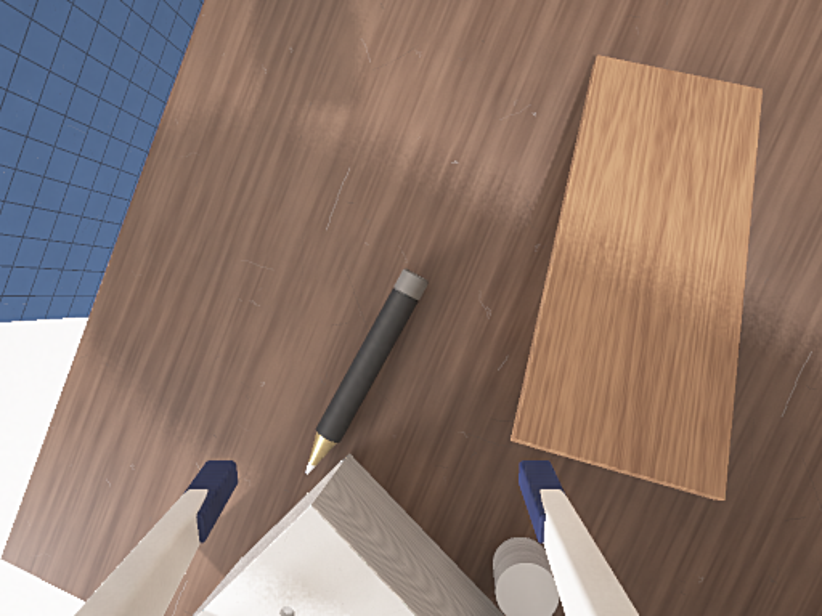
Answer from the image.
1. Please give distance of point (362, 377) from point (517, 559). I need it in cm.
11.7
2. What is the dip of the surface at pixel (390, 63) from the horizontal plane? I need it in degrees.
0
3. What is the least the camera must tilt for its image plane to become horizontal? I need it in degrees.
7
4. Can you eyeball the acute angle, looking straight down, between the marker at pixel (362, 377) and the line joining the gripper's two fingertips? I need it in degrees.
61
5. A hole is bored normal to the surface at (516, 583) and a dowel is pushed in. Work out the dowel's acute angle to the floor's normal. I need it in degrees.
0
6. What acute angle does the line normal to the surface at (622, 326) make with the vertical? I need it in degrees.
20
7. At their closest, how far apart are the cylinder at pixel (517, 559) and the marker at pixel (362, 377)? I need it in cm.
10.1
